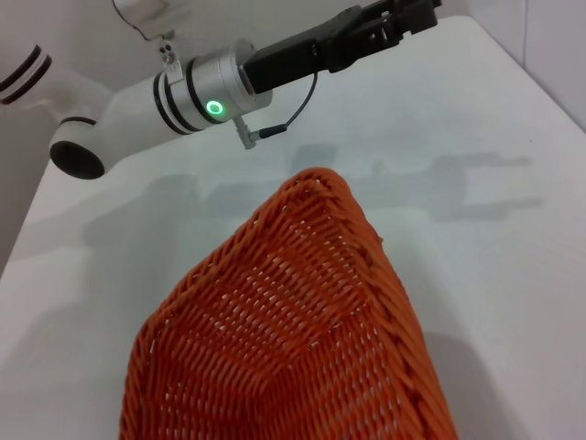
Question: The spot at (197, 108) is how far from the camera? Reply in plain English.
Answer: It's 43.6 cm away.

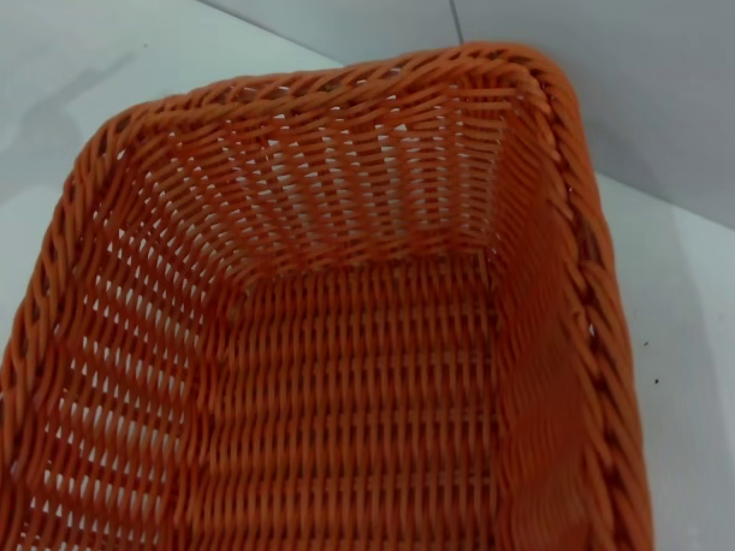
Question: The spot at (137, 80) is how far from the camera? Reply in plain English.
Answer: It's 48.2 cm away.

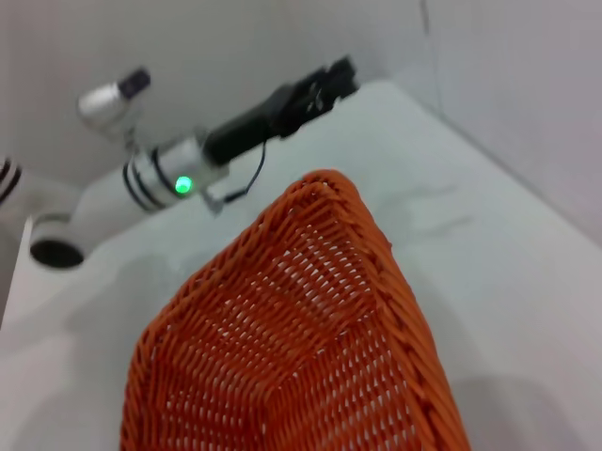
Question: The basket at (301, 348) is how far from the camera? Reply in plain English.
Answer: It's 48.1 cm away.

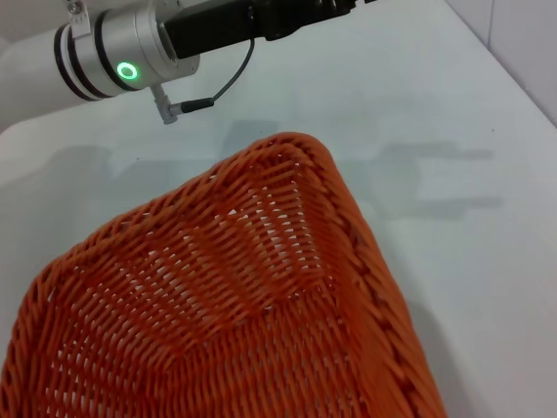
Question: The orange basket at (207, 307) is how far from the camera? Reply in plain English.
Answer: It's 38.5 cm away.

